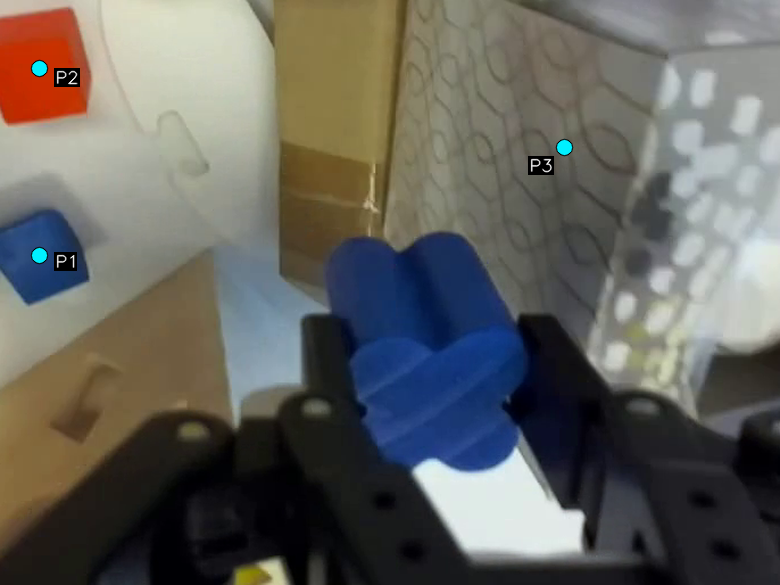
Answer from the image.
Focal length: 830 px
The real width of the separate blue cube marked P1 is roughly 3.3 cm.
